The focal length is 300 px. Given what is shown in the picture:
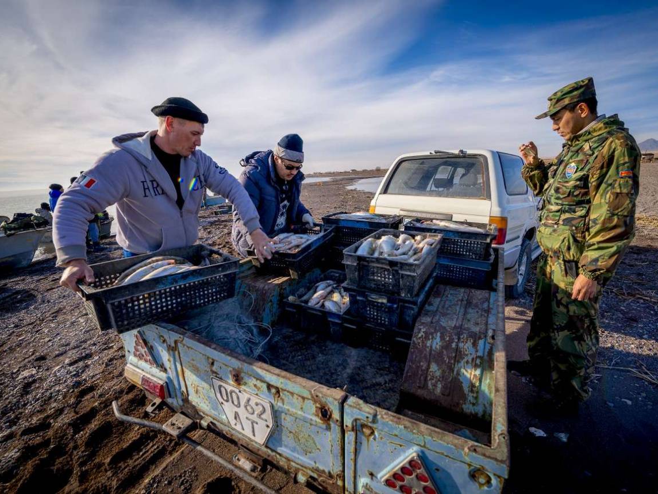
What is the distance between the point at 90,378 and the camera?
3.29 m

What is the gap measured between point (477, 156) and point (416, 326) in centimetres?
323

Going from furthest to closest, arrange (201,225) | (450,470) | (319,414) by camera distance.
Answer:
(201,225) → (319,414) → (450,470)

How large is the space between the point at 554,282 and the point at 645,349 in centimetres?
213

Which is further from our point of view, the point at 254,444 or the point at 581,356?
the point at 581,356

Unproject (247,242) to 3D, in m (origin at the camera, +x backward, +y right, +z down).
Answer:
(-3.25, -0.87, -0.05)

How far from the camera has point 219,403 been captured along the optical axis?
173 centimetres

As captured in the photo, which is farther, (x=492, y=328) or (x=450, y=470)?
(x=492, y=328)

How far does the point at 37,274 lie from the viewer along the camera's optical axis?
24.9ft

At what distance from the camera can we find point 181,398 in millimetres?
1960

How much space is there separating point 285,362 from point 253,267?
1.12 m

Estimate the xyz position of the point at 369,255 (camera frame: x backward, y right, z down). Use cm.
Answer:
(-240, 34, 7)

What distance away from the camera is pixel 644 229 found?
888 cm

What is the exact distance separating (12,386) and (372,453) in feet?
13.3

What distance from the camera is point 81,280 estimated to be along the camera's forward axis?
1862 millimetres

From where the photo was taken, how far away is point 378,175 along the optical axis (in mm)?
65252

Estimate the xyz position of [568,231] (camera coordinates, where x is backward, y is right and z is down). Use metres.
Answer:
(-2.42, 2.03, -0.13)

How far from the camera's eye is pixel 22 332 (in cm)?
449

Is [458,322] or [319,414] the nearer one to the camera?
[319,414]

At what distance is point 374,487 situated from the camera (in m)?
1.28

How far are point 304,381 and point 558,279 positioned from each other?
7.95 ft

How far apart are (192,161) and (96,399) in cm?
250

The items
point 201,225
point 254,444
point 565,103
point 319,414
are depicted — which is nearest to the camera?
point 319,414
